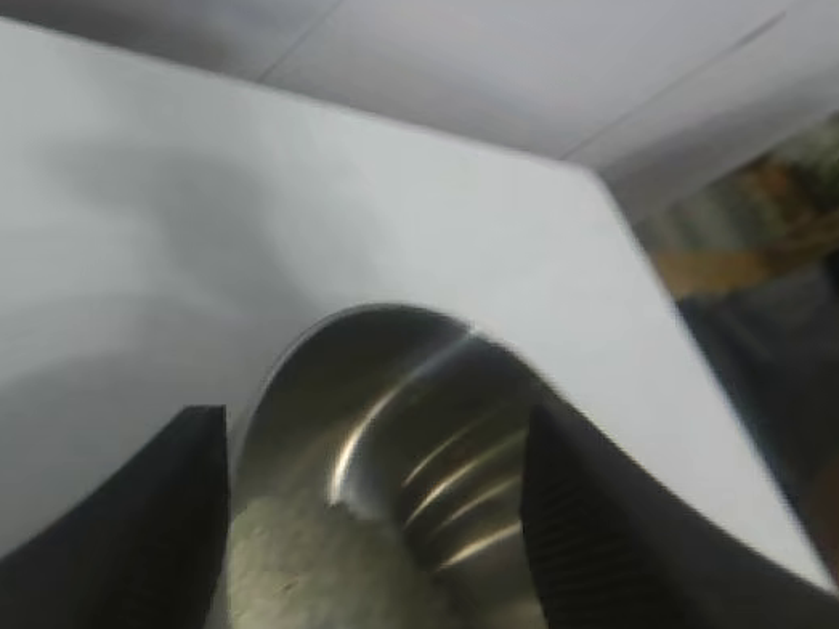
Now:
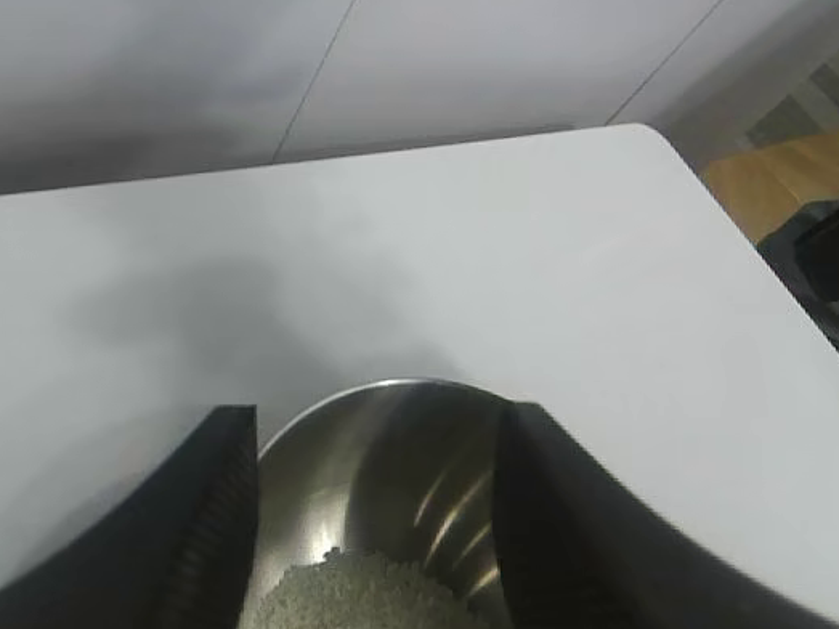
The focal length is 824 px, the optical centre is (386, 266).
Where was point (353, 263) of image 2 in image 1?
[337, 209]
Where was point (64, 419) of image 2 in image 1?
[23, 270]
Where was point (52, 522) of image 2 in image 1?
out of view
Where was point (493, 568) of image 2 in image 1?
[469, 542]
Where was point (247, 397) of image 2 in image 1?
[223, 307]
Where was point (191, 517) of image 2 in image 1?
on the gripper
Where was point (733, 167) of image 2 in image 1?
hidden
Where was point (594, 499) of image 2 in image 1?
on the gripper
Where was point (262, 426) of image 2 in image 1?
[234, 342]
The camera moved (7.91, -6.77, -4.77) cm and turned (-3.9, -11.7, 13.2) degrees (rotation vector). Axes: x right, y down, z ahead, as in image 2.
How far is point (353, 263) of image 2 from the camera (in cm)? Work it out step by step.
In image 1: (337, 209)
Lens distortion: small
Without the rotation = (337, 209) rotated by (3.9, 11.7, -13.2) degrees = (486, 145)
Disparity in x = 486 − 353 = 133 px
Pixels from centre = 486 − 386 = 100 px
Depth = (focal length × move right − pixels from centre × move ahead) ÷ disparity = (824 × 7.91 − 100 × (-4.77)) ÷ 133 = (6517.84 − (-477)) ÷ 133 = 6994.84 ÷ 133 = 52.6 cm
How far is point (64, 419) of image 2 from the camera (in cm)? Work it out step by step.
In image 1: (23, 270)
Lens distortion: small
Without the rotation = (23, 270) rotated by (3.9, 11.7, -13.2) degrees = (212, 275)
Disparity in x = 212 − 64 = 148 px
Pixels from centre = 212 − 386 = -174 px
Depth = (focal length × move right − pixels from centre × move ahead) ÷ disparity = (824 × 7.91 − (-174) × (-4.77)) ÷ 148 = (6517.84 − 829.98) ÷ 148 = 5687.86 ÷ 148 = 38.4 cm
